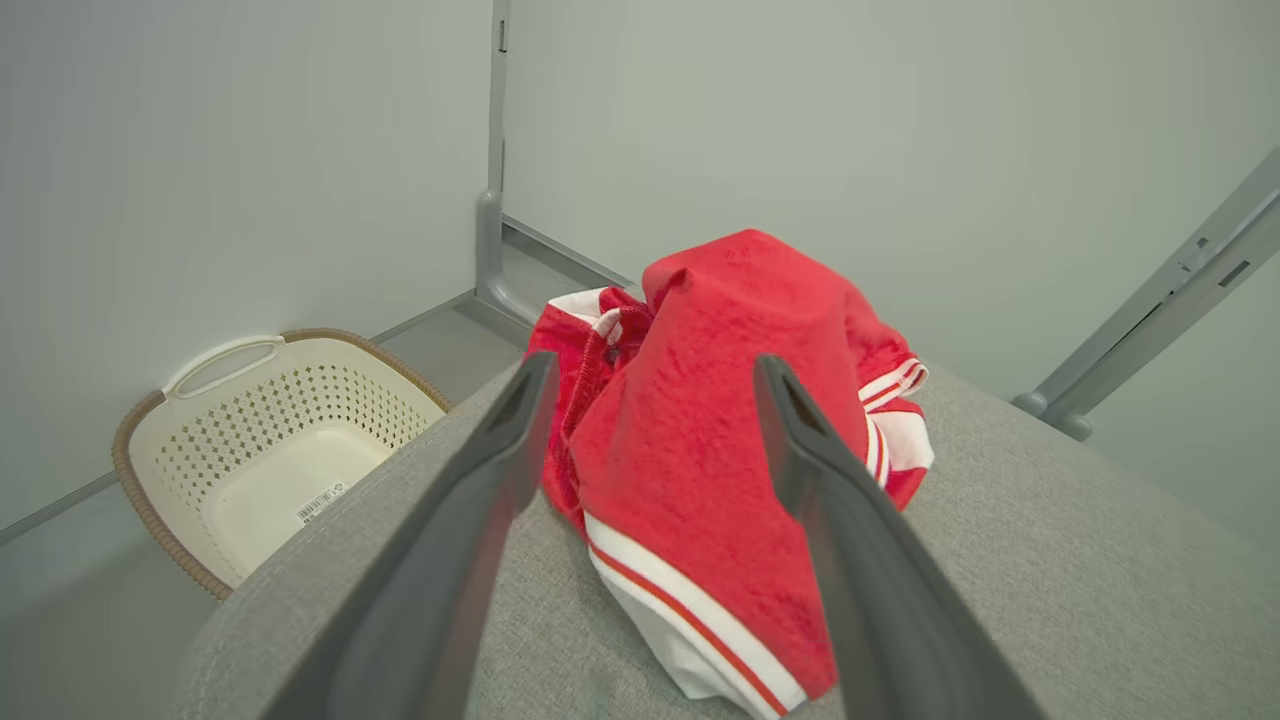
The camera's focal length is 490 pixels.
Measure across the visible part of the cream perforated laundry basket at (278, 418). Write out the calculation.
Real span ≈ 26.0 cm
Opposite edges: (148, 528), (369, 342)
Span in the image = √((369 − 148)² + (528 − 342)²) = 289 px
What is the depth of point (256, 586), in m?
0.200
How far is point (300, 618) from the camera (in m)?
0.192
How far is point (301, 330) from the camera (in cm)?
54.4
